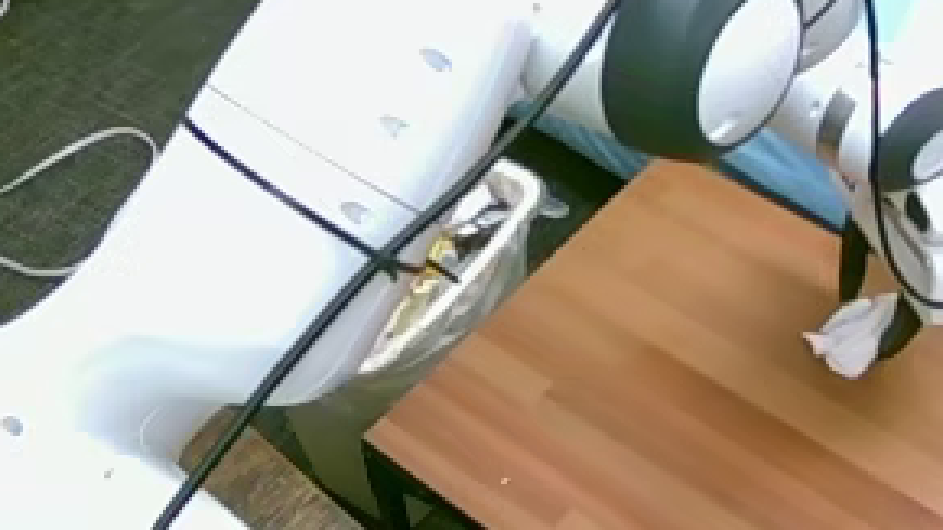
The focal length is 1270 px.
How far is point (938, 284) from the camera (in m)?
0.961
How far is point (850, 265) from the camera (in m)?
1.132
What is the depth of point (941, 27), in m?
0.877
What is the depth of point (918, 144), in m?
0.854
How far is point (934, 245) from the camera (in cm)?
94.9
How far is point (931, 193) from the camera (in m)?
0.955
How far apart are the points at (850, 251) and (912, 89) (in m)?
0.297
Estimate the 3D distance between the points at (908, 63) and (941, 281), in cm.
18.5
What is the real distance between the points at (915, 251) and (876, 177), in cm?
15.5
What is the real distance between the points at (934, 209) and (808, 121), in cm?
13.5
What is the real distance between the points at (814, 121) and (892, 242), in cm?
19.2
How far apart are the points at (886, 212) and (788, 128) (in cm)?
17.6
